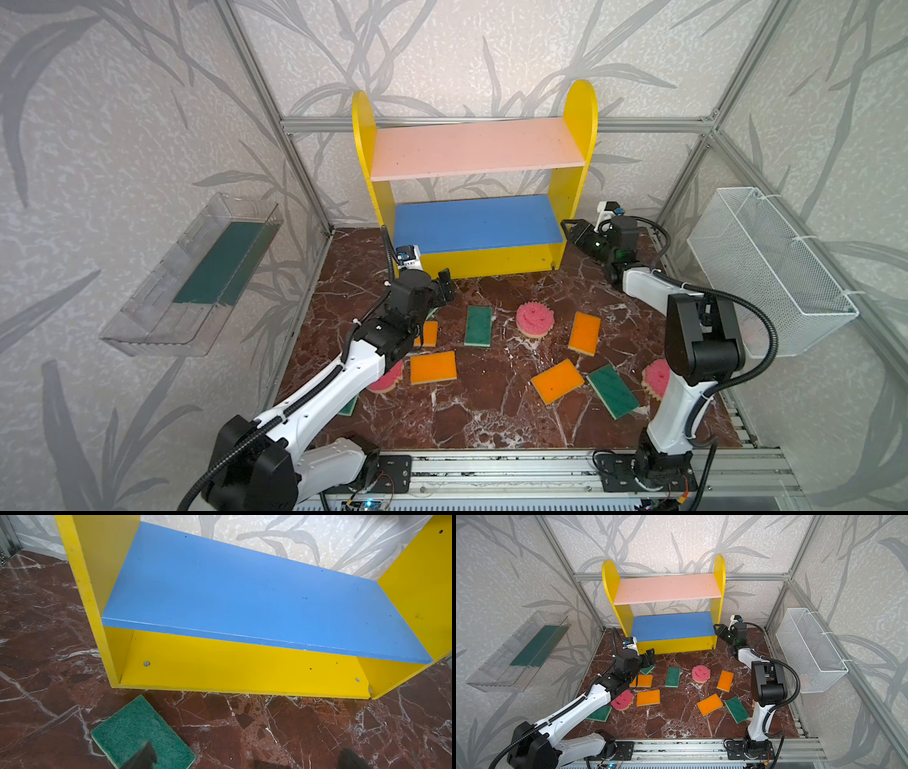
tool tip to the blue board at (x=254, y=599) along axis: 241 mm.
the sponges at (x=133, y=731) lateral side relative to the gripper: Left.
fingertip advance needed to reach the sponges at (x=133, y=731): 141 mm.
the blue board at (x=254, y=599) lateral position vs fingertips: Right 18 mm.
